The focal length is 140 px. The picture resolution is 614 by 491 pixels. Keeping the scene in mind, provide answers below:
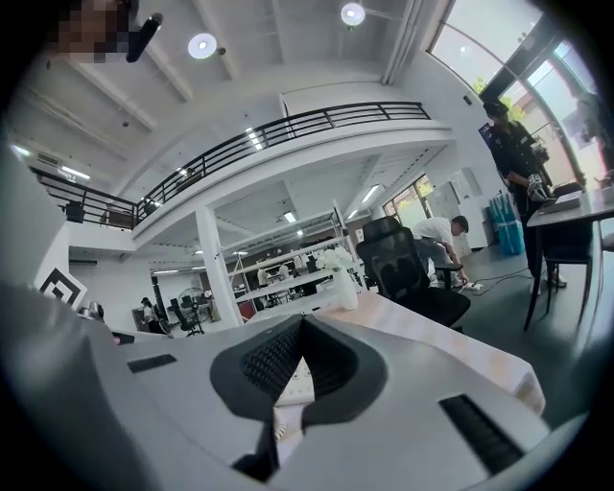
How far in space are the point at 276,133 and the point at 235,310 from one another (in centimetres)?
320.4

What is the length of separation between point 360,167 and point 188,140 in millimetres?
5667

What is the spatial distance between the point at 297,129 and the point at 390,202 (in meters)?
4.284

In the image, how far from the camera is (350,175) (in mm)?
3219

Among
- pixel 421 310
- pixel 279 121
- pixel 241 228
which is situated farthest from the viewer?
pixel 241 228

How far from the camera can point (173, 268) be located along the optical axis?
13.093 feet

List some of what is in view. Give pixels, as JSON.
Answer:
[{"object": "phone", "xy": [296, 383]}]

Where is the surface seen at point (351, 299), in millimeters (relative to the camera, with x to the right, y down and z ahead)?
(185, 227, 553)

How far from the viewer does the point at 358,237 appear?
5823 mm

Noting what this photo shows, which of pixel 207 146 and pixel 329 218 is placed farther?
pixel 207 146

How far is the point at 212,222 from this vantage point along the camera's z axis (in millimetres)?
2198

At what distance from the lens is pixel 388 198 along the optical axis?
474.6 cm

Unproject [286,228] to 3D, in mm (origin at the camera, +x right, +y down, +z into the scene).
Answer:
(-298, -230, 2181)

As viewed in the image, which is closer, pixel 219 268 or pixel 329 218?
pixel 219 268

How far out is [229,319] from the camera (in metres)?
1.897

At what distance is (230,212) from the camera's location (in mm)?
3168

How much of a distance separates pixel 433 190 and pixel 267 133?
4.039 metres

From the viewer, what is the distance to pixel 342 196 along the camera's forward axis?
4273mm
